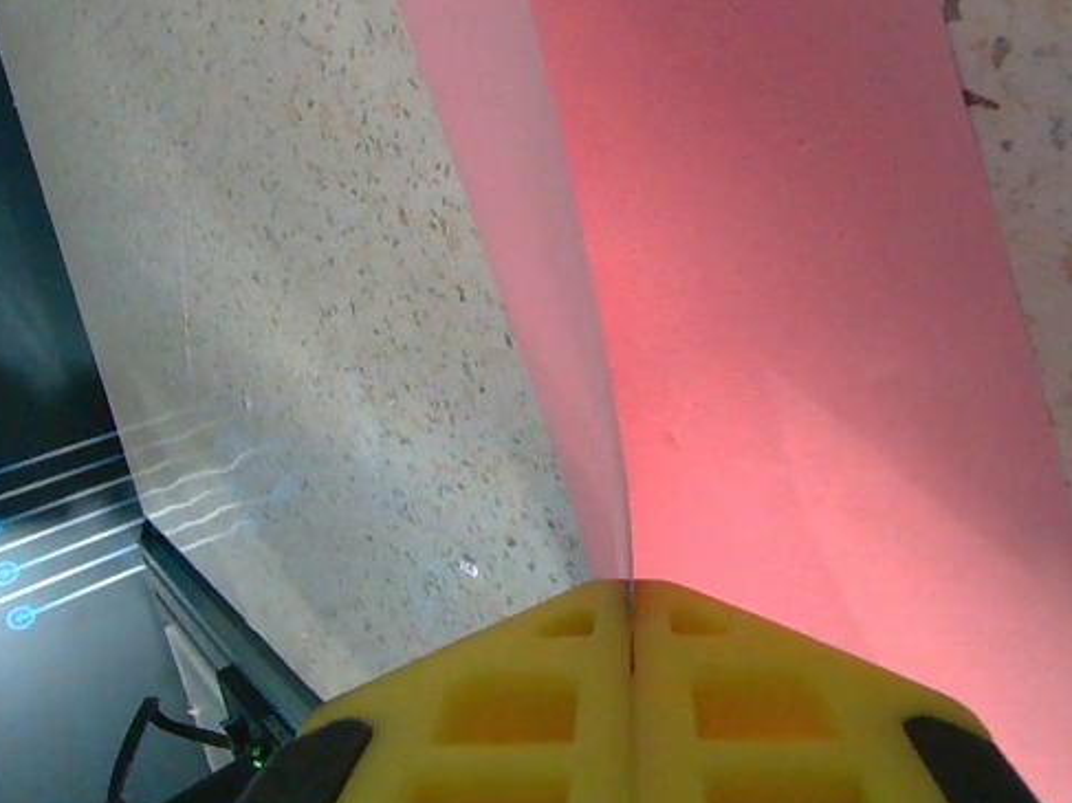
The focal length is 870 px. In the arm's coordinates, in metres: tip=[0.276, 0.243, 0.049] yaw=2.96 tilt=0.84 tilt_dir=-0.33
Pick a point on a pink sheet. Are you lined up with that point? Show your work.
Pink sheet: pixel (846, 474)
Where the gripper would land, going straight down: (848, 489)
Offset right in the image ≈ -0.001 m
Offset up in the image ≈ 0.003 m
Image right, in the arm's axes = (cos(yaw), sin(yaw)) = (cos(2.96), sin(2.96)) = (-0.984, 0.181)
Image up, in the arm's axes = (-sin(yaw), cos(yaw)) = (-0.181, -0.984)
Move = offset right × image right + offset up × image up = -0.001 × (-0.984, 0.181) + 0.003 × (-0.181, -0.984) = (0.000, -0.003) m
New position = tip + move = (0.276, 0.243) + (0.000, -0.003) = (0.276, 0.240) m
Length of the move = √(0.000² + (-0.003)²) = 0.003 m
Lined up (within 0.02 m)? 0.003 < 0.02, so yes
